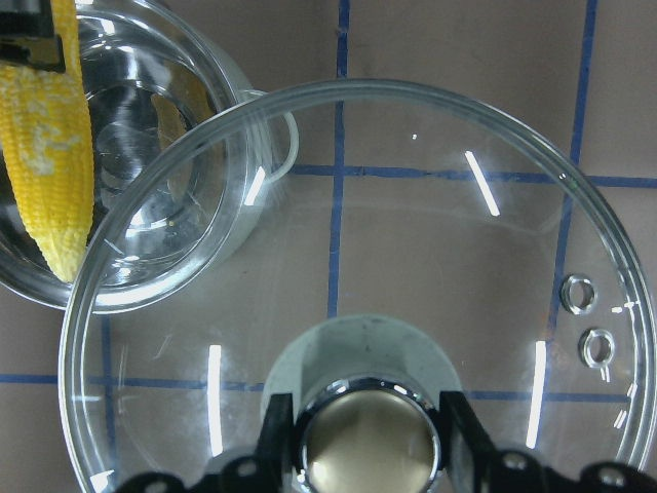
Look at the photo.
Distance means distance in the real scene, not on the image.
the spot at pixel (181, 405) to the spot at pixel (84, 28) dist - 34.4 cm
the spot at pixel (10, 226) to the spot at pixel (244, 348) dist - 23.7 cm
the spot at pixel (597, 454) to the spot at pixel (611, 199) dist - 28.4 cm
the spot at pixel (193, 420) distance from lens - 46.5 cm
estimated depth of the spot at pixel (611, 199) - 48.1 cm
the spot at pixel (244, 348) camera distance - 49.7 cm
